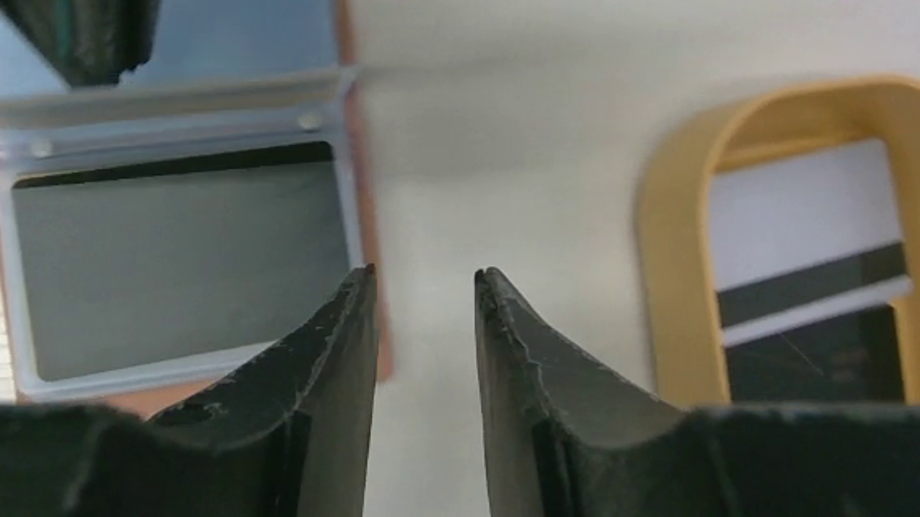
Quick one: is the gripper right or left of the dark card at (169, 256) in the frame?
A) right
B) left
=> A
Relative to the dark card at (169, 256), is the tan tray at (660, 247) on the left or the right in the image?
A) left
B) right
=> B
